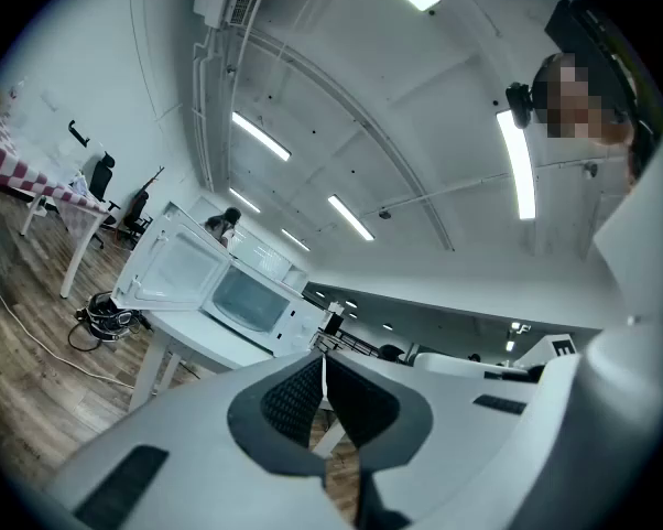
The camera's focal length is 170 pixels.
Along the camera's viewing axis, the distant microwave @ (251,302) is 80.7 cm out.
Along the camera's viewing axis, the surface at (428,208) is 263.0 cm out.
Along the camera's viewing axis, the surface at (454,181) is 204.1 cm out.
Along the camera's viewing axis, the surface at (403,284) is 346.5 cm out.
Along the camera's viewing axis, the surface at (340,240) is 507.7 cm out.
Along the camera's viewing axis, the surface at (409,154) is 210.8 cm out.
